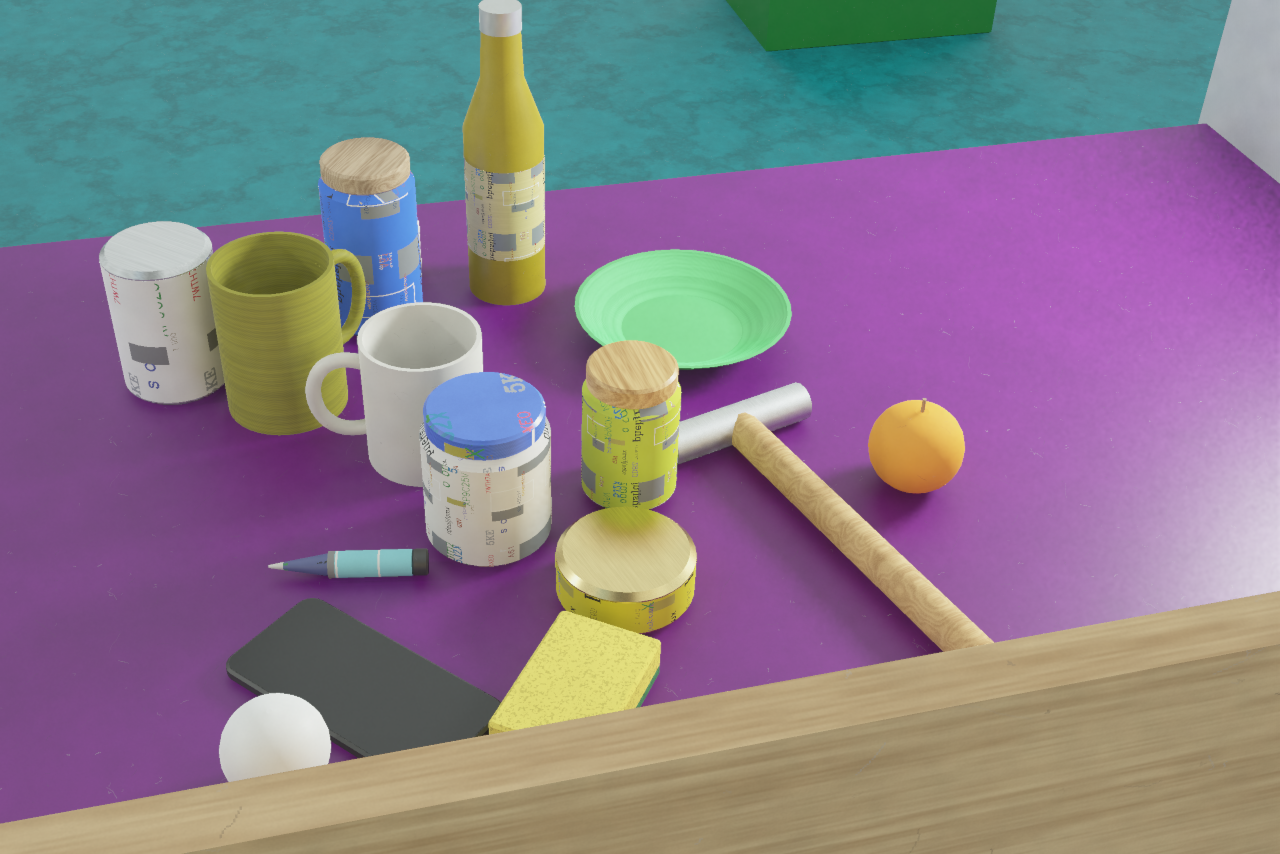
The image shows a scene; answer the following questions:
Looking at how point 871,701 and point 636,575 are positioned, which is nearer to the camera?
point 871,701

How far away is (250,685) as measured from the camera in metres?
0.87

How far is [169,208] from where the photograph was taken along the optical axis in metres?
3.16

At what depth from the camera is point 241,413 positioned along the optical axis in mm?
1059

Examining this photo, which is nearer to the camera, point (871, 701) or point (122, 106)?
point (871, 701)

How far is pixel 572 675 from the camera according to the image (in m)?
0.85

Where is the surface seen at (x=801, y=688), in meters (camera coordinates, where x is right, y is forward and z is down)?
(0.045, 0.430, 0.073)

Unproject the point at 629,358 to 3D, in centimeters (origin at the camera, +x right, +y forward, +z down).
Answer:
(-0.7, 97.0, -4.3)

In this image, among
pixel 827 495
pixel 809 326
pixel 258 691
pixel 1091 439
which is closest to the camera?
pixel 258 691

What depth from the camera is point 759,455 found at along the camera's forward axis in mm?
1026

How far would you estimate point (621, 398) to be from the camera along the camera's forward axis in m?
0.94

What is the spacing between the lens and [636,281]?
1.21 m

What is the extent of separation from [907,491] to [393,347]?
0.36 meters

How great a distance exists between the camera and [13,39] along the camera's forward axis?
12.456 feet

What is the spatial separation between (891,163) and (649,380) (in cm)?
54.8

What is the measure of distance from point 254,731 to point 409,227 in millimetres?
449

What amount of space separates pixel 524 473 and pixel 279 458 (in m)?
0.21
